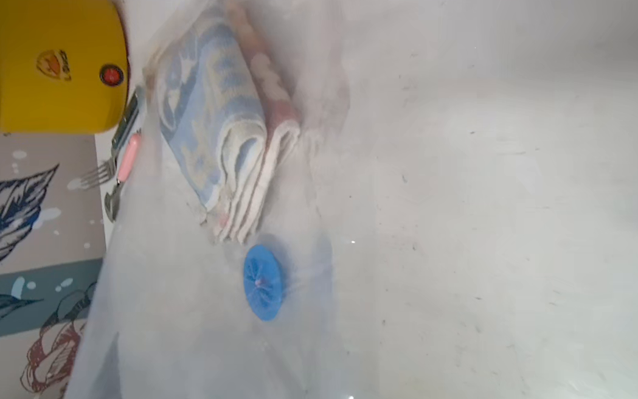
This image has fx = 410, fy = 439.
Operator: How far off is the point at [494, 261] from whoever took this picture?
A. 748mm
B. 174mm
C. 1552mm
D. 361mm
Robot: B.
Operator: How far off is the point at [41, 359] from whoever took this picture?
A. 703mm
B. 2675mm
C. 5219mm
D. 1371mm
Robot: A.
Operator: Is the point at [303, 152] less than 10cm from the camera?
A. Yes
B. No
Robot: B.
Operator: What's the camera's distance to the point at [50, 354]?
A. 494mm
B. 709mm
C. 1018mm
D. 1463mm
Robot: B.
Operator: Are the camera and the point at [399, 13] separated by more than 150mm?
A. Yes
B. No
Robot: A.
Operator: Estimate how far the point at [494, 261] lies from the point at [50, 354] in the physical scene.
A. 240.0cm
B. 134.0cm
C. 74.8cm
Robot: C.
